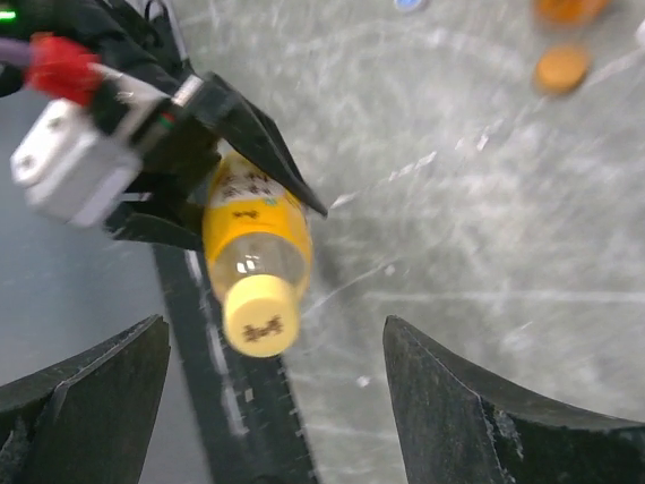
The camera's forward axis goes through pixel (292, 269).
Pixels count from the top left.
what's the x/y/z offset of the bottle from the fingertips in metres? camera axes: x right, y up, z forward
=> (-0.011, 0.035, 0.058)
